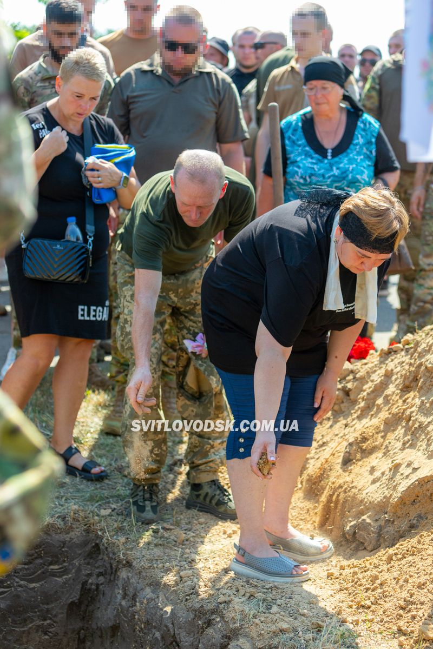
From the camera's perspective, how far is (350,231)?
2.74 metres

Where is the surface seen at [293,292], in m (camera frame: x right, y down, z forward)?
(0.29, -0.12, 2.80)

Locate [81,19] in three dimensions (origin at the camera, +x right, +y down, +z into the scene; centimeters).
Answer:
(-78, -175, 429)

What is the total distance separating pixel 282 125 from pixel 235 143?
39 centimetres

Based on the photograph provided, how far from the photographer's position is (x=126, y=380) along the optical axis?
450 cm

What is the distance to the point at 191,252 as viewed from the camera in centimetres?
376

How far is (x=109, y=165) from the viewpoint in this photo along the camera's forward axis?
12.3ft

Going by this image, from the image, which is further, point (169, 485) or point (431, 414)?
point (169, 485)

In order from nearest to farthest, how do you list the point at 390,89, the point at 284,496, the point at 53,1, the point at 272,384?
1. the point at 272,384
2. the point at 284,496
3. the point at 53,1
4. the point at 390,89

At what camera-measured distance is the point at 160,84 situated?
4633 mm

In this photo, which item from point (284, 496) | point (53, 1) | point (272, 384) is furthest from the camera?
point (53, 1)

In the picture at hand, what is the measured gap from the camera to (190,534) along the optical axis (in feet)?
12.4

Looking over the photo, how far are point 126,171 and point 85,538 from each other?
1.93m

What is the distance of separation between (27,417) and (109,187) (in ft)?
5.42

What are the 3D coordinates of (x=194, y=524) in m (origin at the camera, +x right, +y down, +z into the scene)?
(-0.11, 1.04, 3.88)

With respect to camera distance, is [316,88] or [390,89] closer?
[316,88]

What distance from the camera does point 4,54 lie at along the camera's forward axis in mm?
1199

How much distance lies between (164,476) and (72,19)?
267cm

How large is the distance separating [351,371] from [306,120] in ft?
5.07

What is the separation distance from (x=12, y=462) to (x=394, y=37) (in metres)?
7.48

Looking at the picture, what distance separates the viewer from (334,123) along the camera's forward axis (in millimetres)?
4402

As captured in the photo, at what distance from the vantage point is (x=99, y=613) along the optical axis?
3.83m
